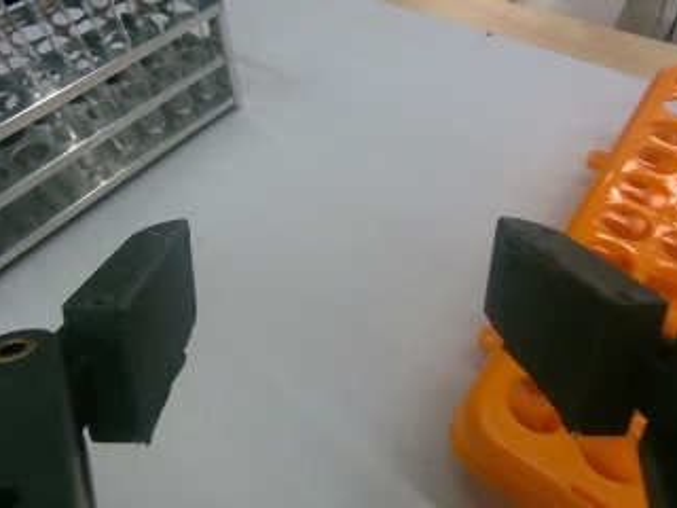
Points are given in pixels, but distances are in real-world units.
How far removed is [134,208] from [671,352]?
0.851ft

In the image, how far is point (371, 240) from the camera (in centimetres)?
24.8

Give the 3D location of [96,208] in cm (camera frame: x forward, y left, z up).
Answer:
(26.3, 14.4, 2.7)

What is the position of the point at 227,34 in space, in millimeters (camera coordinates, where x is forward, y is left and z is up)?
(278, 68, 135)

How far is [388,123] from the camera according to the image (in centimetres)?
30.6

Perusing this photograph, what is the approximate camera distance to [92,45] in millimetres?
234

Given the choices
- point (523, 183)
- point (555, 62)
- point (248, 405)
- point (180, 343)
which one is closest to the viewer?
point (180, 343)

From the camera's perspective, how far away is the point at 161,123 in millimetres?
280

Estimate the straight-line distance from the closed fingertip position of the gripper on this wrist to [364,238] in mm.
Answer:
138

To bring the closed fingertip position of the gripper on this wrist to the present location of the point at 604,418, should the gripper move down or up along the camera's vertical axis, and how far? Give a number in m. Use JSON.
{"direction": "down", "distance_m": 0.020}

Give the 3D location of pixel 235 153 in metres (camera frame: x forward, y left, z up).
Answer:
(0.291, 0.066, 0.064)

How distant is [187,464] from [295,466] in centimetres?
4.3

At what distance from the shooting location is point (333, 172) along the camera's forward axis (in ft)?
0.918

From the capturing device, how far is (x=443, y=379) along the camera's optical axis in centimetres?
20.1

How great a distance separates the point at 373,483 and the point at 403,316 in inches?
2.95

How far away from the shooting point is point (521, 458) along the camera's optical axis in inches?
5.39

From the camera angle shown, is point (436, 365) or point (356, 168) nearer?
point (436, 365)

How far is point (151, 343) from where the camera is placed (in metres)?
0.074

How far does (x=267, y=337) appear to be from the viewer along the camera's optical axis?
21.4 cm

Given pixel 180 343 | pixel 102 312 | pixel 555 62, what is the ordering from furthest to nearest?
pixel 555 62 > pixel 180 343 > pixel 102 312

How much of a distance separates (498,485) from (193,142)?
0.254 metres

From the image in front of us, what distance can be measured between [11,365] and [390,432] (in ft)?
0.507

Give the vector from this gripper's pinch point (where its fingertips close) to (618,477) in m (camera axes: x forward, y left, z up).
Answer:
(0.024, -0.079, -0.057)

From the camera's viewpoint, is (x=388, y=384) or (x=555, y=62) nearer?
(x=388, y=384)

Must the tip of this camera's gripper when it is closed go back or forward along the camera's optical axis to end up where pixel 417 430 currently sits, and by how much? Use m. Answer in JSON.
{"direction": "forward", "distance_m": 0.076}

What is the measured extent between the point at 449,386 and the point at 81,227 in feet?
0.703

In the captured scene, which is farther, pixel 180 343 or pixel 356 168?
pixel 356 168
